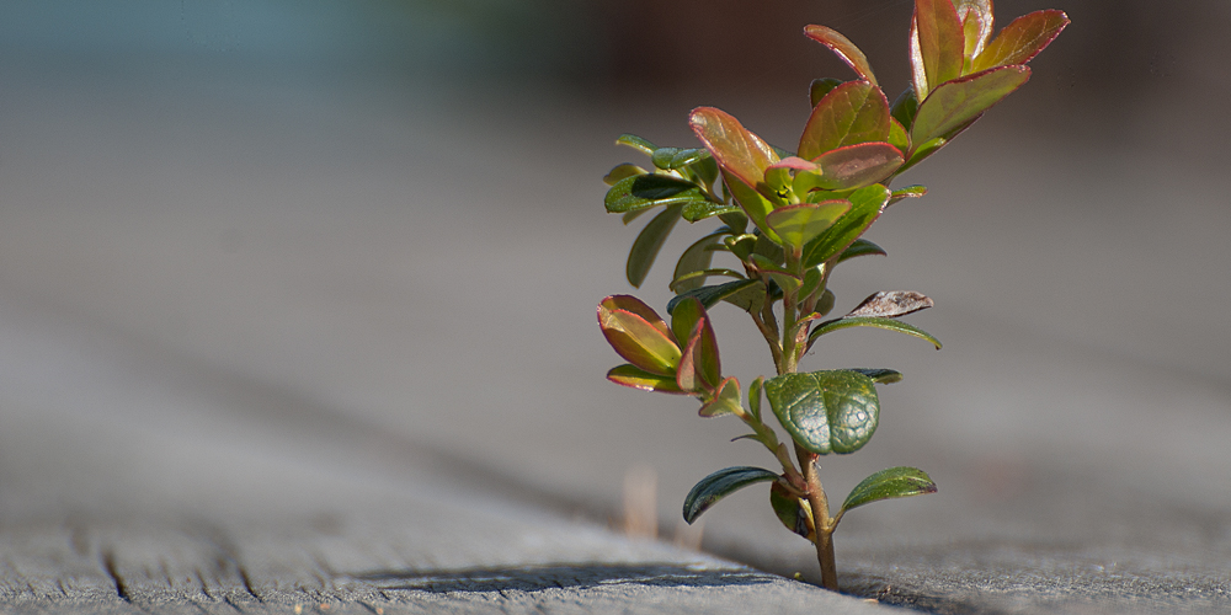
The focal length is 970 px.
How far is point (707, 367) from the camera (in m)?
0.15
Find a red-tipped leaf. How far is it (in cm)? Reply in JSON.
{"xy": [964, 101], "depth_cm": 14.2}
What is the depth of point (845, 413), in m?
0.14
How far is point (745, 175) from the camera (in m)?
0.14
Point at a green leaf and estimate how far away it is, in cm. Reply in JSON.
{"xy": [872, 324], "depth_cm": 15.4}
